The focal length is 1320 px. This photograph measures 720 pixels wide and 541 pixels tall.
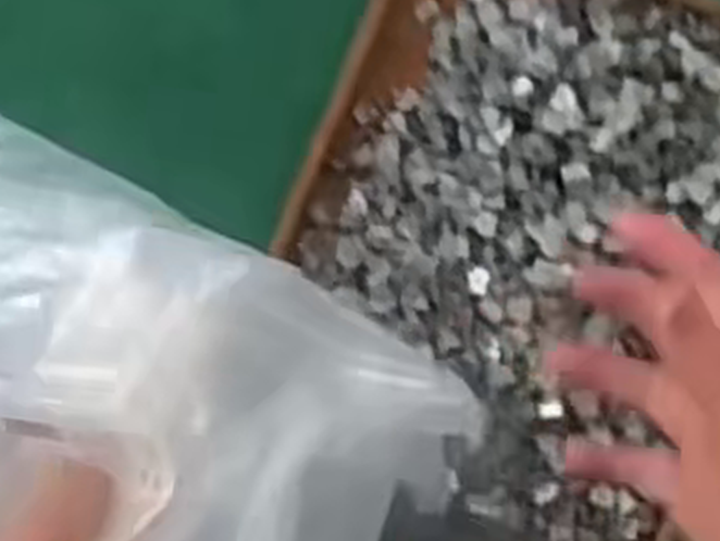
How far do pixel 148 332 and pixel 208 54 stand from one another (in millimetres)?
931

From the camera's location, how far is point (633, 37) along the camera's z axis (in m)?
1.083

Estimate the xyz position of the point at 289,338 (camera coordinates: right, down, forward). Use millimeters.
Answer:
(-17, 16, 321)

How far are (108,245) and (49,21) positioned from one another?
0.992m

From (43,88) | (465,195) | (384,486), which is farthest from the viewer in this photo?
(43,88)

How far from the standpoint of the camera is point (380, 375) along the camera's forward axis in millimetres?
317

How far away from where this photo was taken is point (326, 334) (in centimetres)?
31.8

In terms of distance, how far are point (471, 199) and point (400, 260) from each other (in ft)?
0.239

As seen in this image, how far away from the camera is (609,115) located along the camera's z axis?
105.5 centimetres

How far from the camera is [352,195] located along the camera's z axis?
1.096 m

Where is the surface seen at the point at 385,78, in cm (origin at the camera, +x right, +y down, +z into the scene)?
(2.0, -15.6, 109.8)

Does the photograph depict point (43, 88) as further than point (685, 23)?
Yes

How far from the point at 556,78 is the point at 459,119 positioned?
80 mm

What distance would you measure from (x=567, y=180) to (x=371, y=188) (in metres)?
0.155

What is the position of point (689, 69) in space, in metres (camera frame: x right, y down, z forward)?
(0.254, -0.156, 1.080)

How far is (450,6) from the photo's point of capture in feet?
3.602

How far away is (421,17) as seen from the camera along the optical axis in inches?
43.22

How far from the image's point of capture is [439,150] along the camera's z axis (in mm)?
1086

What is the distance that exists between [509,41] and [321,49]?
0.193 meters

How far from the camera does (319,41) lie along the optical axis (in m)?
1.194

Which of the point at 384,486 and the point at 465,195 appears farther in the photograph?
the point at 465,195

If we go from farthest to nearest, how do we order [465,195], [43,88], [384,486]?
[43,88], [465,195], [384,486]

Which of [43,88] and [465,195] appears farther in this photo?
[43,88]
